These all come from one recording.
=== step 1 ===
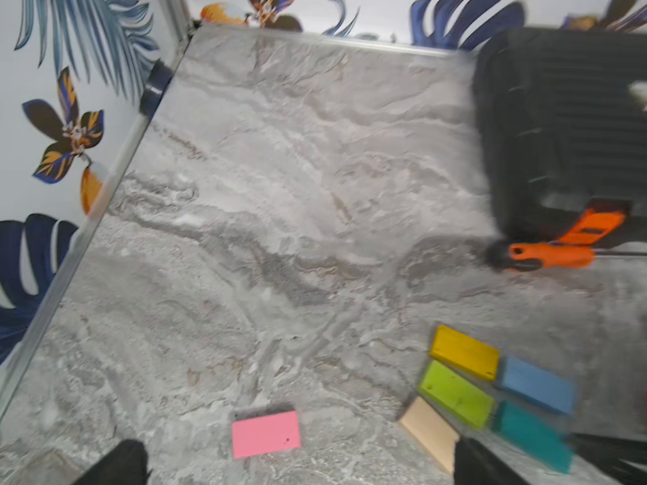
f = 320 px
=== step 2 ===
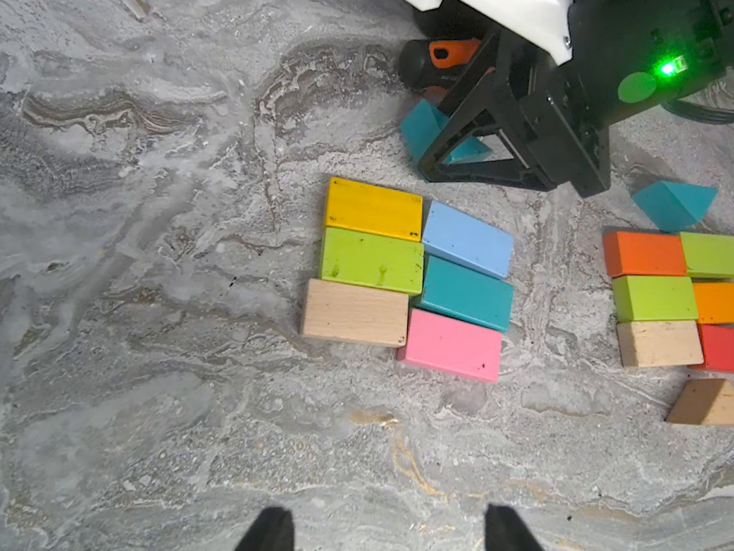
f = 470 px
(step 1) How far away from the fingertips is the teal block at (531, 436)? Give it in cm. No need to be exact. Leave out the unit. 30
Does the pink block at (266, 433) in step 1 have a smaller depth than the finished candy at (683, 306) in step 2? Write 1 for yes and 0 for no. 1
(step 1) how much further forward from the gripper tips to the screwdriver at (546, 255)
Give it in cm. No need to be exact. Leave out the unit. 26
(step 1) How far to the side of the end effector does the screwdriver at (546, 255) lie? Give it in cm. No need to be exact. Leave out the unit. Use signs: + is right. +27
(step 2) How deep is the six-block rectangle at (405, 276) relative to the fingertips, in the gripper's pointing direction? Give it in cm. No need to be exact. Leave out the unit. 19
